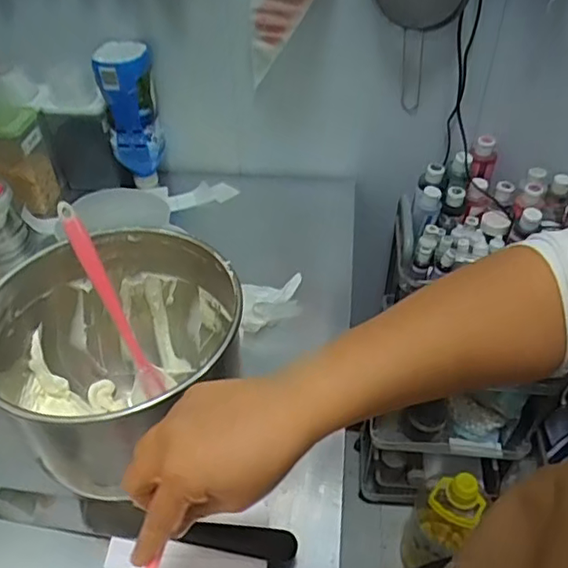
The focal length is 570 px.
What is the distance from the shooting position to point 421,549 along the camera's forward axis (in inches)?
45.87

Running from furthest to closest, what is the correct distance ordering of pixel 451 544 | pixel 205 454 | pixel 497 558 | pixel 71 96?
pixel 451 544 → pixel 71 96 → pixel 205 454 → pixel 497 558

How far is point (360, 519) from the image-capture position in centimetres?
143.5

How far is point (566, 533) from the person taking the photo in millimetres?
246

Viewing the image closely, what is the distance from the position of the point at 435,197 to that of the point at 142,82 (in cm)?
51.0

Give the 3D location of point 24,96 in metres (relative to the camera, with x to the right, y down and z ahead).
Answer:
(-0.440, -0.319, 0.962)

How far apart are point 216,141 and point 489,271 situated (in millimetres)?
923

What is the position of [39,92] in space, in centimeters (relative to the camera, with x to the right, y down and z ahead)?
(-42.3, -33.2, 98.1)

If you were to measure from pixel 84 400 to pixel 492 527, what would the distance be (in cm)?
47.7

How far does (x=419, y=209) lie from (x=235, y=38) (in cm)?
41.5

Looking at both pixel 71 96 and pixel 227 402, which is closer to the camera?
pixel 227 402

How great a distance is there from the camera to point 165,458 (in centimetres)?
33.4

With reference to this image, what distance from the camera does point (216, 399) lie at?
348mm

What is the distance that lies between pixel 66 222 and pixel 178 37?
559mm

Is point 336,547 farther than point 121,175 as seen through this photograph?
No

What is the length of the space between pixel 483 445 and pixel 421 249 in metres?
0.54

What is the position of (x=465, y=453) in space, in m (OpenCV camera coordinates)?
(0.394, 0.368, 1.230)

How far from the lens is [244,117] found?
110.5 cm

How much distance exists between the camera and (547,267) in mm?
354

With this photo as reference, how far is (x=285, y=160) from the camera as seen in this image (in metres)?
1.19

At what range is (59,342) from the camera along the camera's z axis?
24.58 inches

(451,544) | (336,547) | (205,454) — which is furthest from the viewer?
(451,544)

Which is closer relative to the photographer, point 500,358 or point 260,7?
point 500,358
